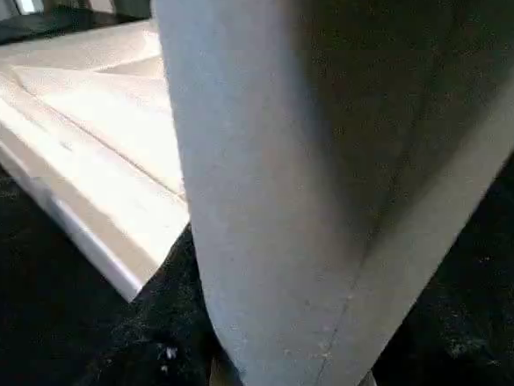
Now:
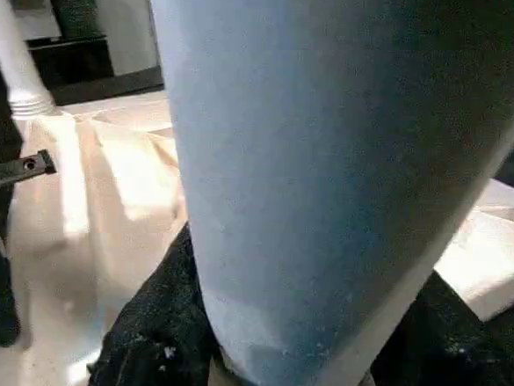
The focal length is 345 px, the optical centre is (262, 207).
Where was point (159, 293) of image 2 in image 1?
on the gripper
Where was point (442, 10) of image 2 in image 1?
on the gripper
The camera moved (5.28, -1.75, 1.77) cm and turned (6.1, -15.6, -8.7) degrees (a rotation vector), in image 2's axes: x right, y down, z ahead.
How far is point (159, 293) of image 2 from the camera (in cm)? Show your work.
Same point in image 1: it moves with the camera, so can't triangulate
Depth by eye: about 7.6 cm
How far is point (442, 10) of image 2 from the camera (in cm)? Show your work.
Same point in image 1: it moves with the camera, so can't triangulate
Depth by eye: about 3.3 cm
